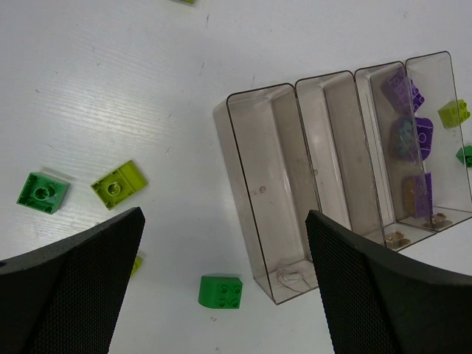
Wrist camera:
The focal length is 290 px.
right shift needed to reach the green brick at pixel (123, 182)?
No.
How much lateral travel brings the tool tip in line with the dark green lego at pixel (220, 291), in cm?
1 centimetre to the left.
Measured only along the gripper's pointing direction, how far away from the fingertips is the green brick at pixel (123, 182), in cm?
Roughly 10 centimetres.
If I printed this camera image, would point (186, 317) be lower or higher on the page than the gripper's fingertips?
Point (186, 317) is lower in the camera image.
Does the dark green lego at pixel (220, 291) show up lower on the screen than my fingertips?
Yes.
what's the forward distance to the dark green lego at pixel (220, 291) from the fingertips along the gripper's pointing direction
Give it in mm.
Roughly 29 millimetres.
